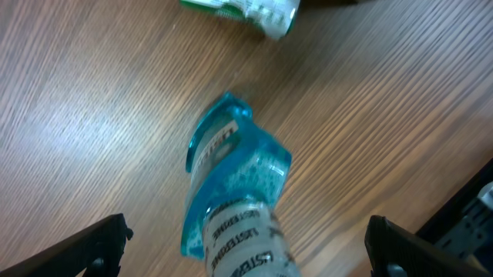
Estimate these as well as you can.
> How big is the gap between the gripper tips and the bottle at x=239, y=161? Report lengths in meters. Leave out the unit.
0.029
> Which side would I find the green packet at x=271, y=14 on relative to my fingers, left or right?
right
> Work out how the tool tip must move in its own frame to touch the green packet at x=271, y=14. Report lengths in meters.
right 0.019, up 0.074 and forward 0.135
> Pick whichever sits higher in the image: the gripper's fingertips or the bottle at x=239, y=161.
the bottle at x=239, y=161
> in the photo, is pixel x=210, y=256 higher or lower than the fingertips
lower
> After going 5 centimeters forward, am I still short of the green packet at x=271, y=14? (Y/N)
Y
